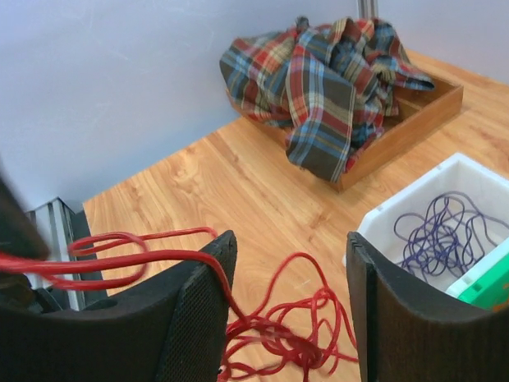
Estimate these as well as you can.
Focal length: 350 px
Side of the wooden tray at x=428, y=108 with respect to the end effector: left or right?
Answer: right
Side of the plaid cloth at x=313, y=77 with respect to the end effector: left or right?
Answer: right
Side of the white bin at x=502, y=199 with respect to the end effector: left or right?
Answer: right
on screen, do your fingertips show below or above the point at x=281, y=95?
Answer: below
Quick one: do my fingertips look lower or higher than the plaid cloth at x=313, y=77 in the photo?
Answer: lower
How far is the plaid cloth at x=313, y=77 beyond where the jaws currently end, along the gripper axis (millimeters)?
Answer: 340
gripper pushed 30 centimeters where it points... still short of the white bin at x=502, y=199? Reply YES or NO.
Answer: NO
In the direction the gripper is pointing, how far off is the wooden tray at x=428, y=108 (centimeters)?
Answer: 35.9
